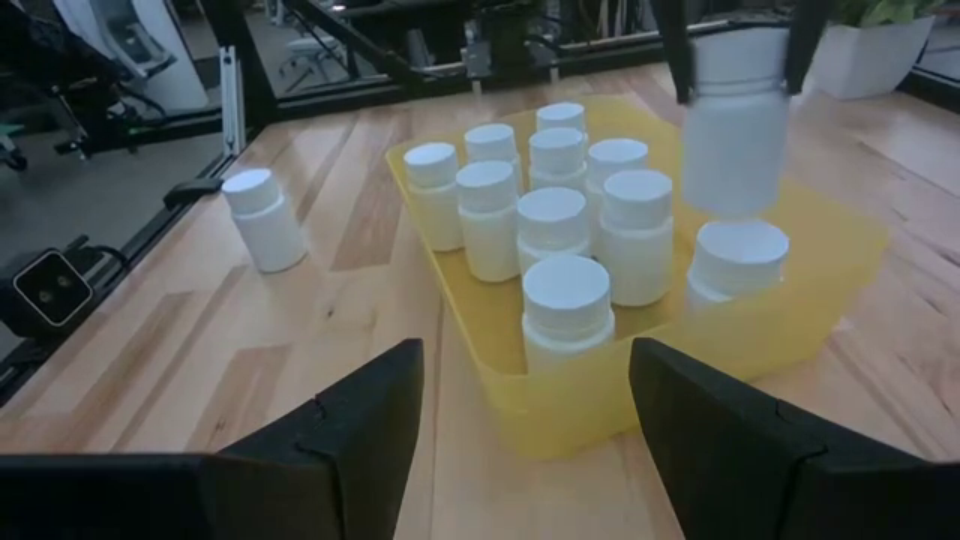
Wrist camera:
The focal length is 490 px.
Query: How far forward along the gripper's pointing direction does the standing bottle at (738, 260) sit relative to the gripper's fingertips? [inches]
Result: Estimated 3.5 in.
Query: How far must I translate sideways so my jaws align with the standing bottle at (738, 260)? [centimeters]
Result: I'd say 9.3 cm to the right.
